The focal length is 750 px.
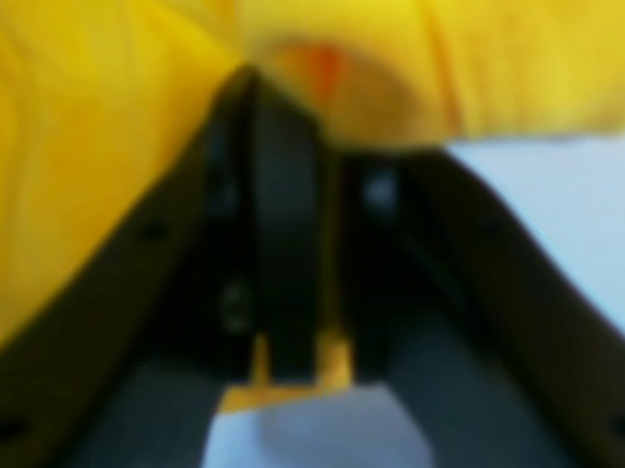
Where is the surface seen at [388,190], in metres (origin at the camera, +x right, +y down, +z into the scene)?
(0.009, -0.006, 0.094)

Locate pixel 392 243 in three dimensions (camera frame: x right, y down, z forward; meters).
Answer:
(0.010, 0.001, 0.094)

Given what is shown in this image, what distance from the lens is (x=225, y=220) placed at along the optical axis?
0.092 meters

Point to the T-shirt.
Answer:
[324,62]

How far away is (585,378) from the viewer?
0.210ft

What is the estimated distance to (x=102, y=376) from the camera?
0.065 m

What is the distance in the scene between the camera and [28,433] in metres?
0.060

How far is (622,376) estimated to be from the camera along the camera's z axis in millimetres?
64

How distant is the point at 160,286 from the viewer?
0.077m

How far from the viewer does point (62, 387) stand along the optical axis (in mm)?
64

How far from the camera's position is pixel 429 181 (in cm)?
9.2
